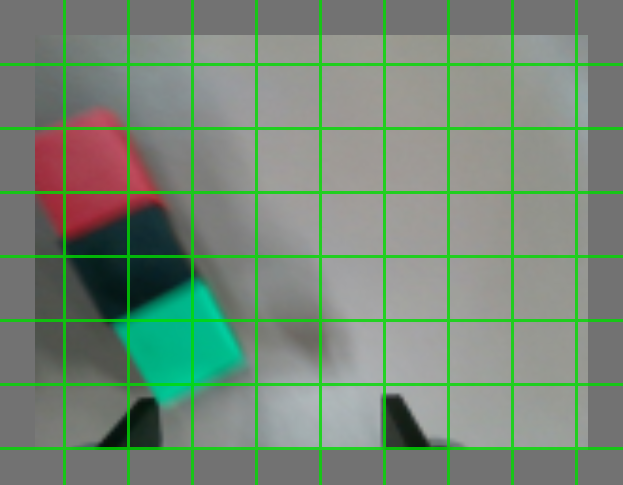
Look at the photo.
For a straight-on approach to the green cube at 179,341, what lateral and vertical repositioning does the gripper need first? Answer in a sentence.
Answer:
Move 1.2 inches to the left and 1.5 inches up.
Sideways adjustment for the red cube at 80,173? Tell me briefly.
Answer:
2.5 inches to the left, more or less.
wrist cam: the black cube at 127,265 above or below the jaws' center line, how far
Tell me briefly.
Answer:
Target offset 2.5 inches up.
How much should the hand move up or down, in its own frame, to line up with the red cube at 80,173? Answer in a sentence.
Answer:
Go 3.7 inches up.
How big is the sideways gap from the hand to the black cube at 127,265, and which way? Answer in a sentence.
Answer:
That's 1.9 inches to the left.
